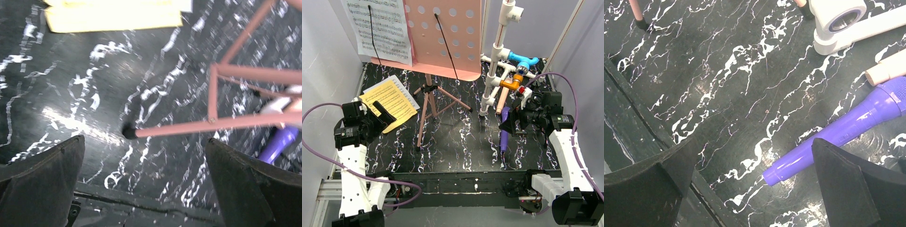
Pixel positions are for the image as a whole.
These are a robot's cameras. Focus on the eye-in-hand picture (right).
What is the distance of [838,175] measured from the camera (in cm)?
10.1

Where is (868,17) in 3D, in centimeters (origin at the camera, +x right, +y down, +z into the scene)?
(17.3, -14.6, 30.9)

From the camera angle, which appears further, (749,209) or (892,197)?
(749,209)

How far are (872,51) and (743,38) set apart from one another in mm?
209

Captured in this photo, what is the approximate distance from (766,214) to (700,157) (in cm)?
14.8

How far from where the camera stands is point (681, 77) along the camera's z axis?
397mm

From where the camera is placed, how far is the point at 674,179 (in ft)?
0.352

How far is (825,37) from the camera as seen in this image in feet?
0.874

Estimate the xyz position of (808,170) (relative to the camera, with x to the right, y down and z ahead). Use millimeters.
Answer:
(81, 86, 308)

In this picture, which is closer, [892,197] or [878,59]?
[892,197]

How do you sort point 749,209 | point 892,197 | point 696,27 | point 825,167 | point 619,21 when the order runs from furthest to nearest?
point 619,21 > point 696,27 > point 749,209 > point 825,167 > point 892,197

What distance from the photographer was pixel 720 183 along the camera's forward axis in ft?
1.143

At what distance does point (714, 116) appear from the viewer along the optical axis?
0.366 meters

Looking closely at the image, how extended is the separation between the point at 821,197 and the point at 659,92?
1.147ft

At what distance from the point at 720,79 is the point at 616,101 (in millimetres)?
250

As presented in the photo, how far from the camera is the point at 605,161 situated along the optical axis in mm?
429

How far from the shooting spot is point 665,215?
9.7cm
